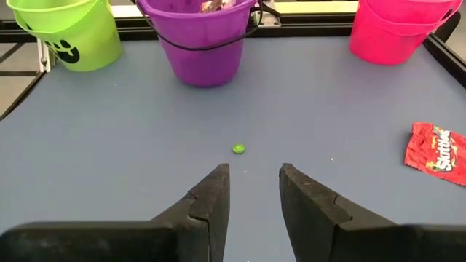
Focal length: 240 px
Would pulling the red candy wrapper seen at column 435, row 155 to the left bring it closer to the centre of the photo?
yes
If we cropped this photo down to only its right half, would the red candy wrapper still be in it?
yes
